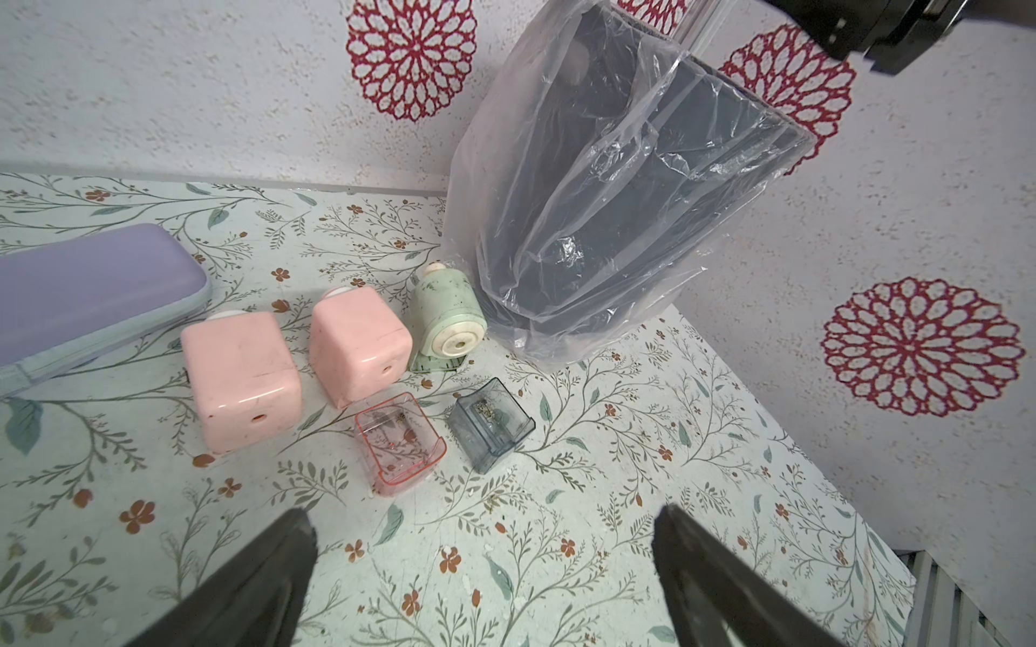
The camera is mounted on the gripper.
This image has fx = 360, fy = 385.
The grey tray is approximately 2.4 inches in width.
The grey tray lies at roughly 12.8 inches from the camera.
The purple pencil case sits 9.4 inches from the camera.
